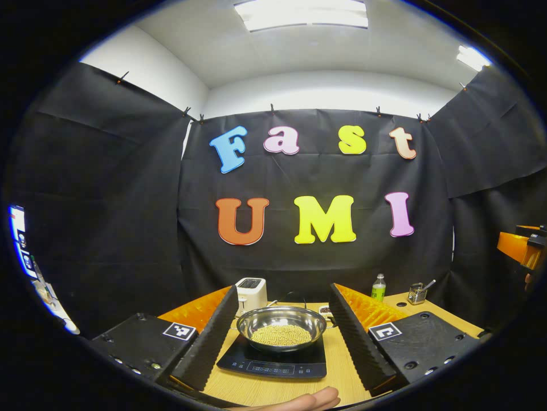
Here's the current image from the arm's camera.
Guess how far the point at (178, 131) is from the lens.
105.3 cm.
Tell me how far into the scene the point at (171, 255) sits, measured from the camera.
88.5 cm.
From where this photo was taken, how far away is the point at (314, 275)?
91.5 cm.
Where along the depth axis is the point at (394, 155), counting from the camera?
98.0 cm.
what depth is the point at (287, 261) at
96.6 cm.
